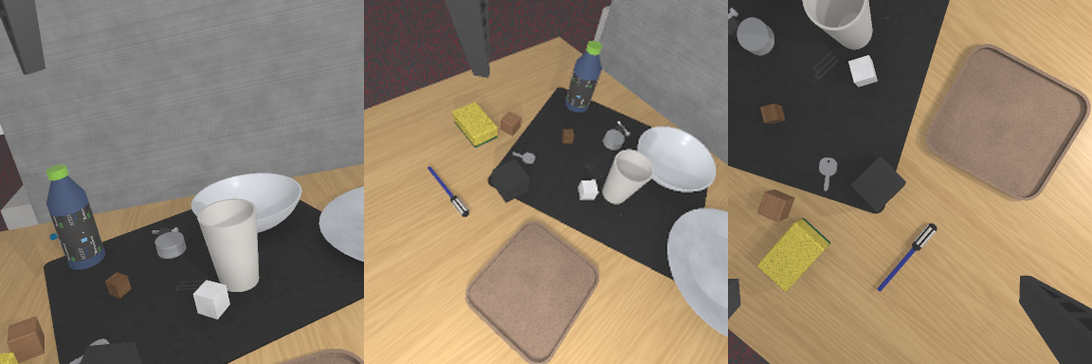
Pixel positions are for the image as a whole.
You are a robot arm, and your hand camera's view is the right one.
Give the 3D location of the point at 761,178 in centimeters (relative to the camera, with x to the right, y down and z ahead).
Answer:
(-22.5, -0.5, 46.0)

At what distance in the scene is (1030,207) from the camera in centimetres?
44.9

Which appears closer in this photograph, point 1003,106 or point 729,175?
point 1003,106

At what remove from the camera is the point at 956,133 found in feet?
1.440

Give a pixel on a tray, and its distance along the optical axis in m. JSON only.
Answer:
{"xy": [1007, 122], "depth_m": 0.435}

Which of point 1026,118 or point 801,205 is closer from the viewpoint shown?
point 1026,118

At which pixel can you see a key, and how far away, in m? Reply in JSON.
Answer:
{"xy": [827, 169], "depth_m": 0.448}

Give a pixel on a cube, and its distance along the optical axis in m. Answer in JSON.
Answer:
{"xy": [878, 184], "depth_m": 0.400}

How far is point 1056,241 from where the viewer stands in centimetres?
45.2

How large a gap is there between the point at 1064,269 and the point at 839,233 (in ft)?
1.086

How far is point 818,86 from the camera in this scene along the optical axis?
44.0 centimetres

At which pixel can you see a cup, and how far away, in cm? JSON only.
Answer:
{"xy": [842, 16], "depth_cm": 42.2}

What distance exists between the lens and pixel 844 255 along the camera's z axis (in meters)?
0.467

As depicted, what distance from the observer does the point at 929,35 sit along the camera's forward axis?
42.7 centimetres

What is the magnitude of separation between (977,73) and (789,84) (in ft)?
0.874

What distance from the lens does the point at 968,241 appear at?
457 millimetres

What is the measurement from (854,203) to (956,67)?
0.789ft

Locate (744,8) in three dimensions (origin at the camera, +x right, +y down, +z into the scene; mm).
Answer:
(-237, -249, 432)

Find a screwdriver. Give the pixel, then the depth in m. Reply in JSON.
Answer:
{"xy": [916, 247], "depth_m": 0.446}

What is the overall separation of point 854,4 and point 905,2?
0.232ft

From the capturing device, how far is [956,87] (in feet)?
1.419

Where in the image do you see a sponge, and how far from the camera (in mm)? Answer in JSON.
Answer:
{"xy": [793, 254], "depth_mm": 433}
